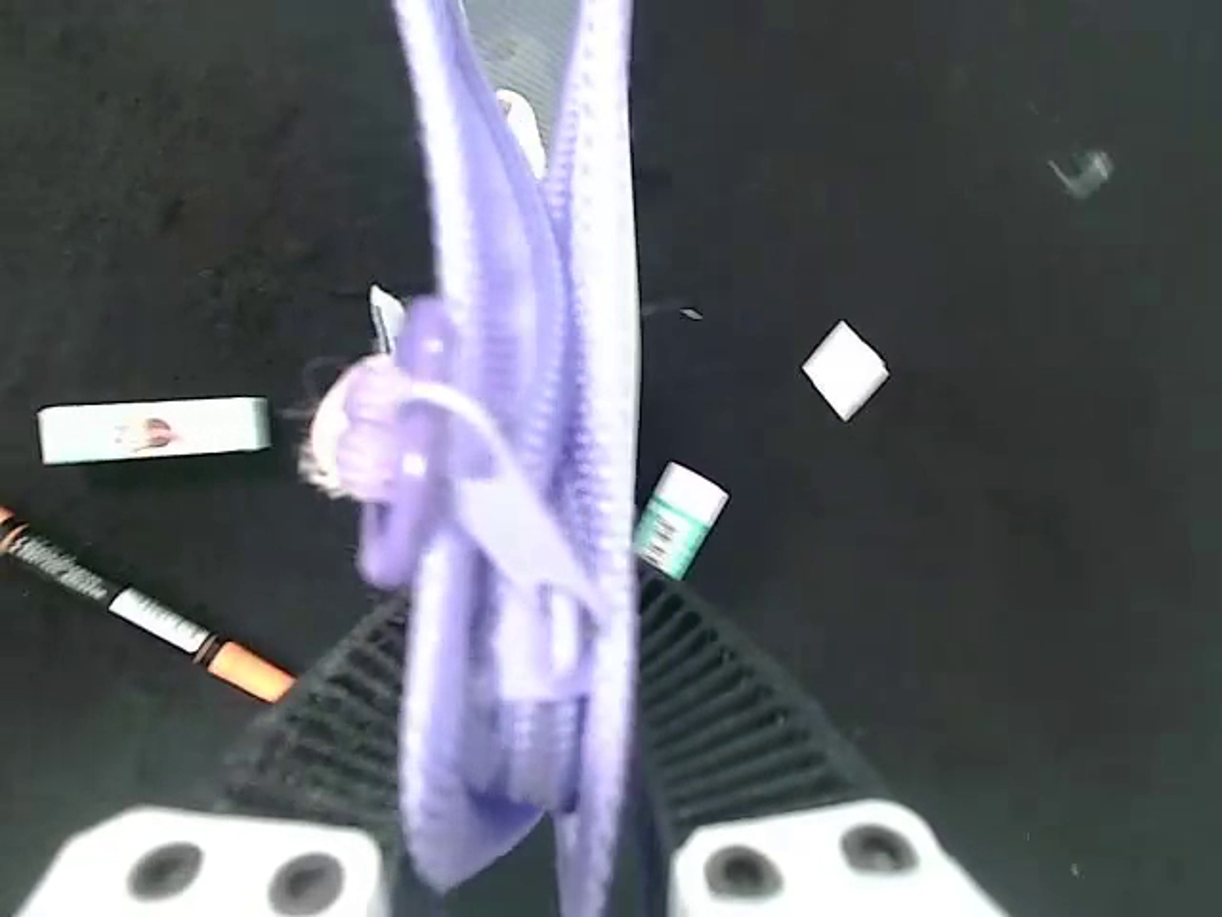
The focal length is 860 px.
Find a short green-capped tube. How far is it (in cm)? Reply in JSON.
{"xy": [676, 518], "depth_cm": 28.9}
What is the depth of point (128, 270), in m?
0.27
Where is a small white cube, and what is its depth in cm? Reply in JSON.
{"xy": [842, 369], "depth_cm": 31.1}
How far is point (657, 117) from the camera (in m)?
0.30
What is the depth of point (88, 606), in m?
0.28
